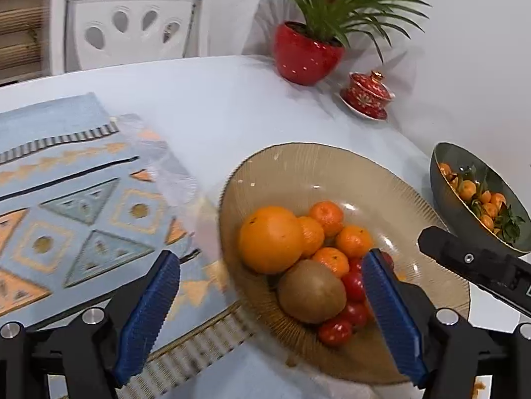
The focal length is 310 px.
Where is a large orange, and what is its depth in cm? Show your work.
Pixel: (269, 240)
Edge pixels: (271, 206), (271, 273)
Apparent size = 273 - 206 = 67 px
Physical size: about 5.7 cm
Depth = focal length * physical size / apparent size = 310 * 5.7 / 67 = 26.4 cm
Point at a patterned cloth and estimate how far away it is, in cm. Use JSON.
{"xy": [28, 234], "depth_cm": 21.1}
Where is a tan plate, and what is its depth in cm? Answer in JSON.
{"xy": [294, 177], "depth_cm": 34.6}
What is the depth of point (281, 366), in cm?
21.3
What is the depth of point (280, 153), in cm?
33.1
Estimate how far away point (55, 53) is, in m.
0.449
